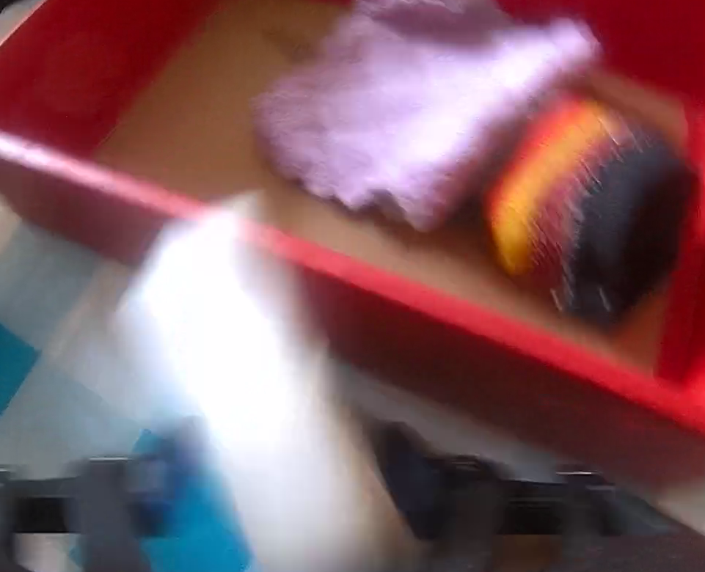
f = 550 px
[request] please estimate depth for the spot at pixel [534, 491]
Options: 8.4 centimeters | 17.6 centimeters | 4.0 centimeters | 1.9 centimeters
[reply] 8.4 centimeters
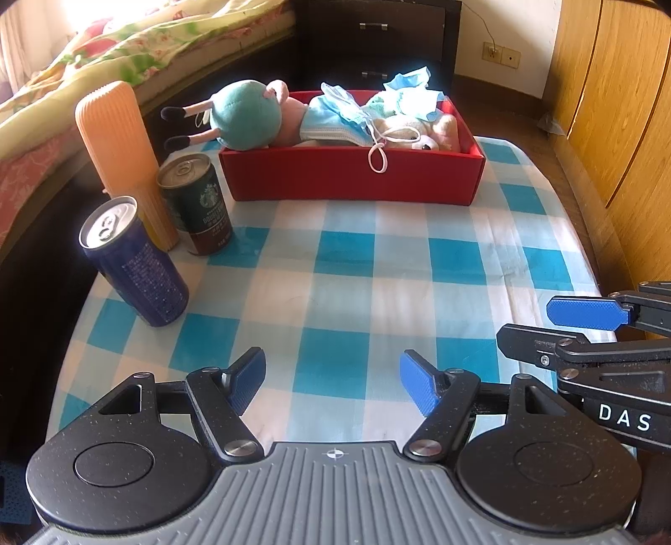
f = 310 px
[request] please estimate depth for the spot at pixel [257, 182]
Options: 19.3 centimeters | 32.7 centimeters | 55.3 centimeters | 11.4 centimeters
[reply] 32.7 centimeters
